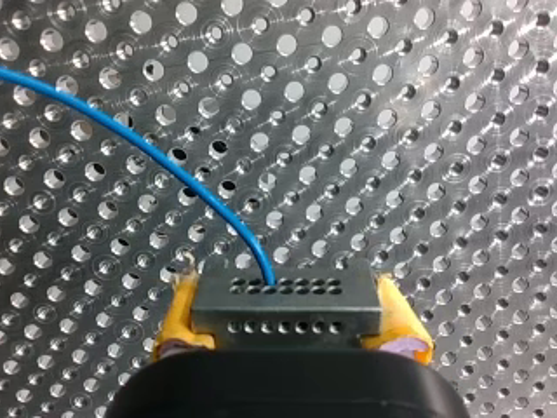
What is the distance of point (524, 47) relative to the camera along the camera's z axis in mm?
236

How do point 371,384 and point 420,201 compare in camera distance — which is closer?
point 371,384

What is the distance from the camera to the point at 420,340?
0.114 m

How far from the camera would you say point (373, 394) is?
0.077 meters

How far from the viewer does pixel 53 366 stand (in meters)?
0.292

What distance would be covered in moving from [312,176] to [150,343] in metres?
0.129

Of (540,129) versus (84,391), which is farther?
(84,391)

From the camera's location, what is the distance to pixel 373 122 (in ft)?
0.809

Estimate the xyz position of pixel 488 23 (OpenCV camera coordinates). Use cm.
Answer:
(9.1, -8.1, 23.2)

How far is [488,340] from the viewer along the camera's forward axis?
0.954 ft

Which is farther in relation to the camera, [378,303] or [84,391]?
[84,391]

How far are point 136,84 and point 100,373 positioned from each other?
16.3 cm

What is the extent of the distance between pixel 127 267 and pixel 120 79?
3.74 inches

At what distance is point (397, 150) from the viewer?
25.2 cm

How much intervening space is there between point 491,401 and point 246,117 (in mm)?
217

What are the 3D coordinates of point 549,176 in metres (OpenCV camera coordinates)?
(0.132, -0.016, 0.257)

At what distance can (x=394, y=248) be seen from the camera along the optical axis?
26.9 cm

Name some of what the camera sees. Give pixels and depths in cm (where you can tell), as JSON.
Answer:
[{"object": "blue cable", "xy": [122, 131]}, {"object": "connector", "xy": [286, 307], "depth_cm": 11.2}]
